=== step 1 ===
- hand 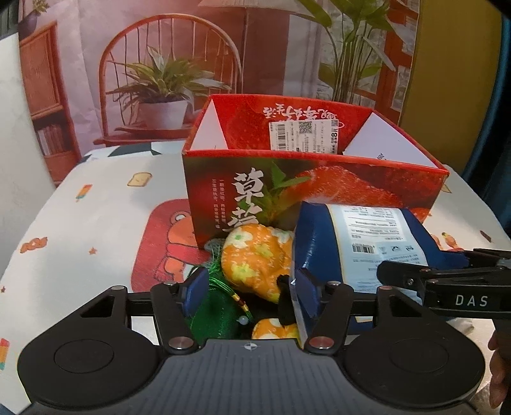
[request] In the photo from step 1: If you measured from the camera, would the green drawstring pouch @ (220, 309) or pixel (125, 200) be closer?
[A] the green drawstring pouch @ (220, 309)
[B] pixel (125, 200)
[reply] A
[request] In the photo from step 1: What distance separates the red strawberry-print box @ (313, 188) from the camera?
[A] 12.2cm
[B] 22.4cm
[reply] B
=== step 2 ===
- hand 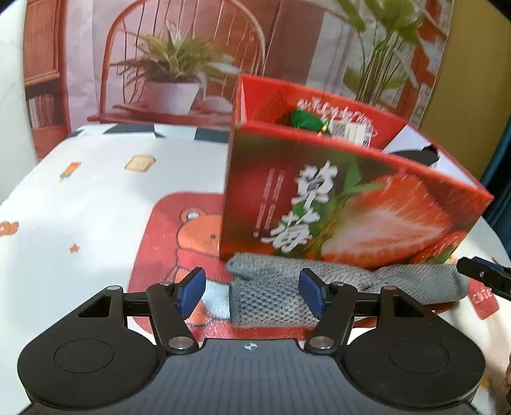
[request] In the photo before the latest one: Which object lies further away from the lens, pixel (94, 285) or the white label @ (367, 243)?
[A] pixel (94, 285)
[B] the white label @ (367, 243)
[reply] A
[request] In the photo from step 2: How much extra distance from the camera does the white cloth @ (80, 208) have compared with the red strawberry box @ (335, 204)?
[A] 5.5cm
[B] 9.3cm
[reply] A
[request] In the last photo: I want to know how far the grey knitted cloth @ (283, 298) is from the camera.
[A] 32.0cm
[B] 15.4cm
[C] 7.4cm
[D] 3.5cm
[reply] B
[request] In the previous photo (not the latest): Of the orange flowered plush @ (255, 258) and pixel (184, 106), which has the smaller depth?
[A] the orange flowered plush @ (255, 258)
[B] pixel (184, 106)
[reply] A
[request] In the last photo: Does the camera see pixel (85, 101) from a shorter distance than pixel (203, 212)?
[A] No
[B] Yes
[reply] A
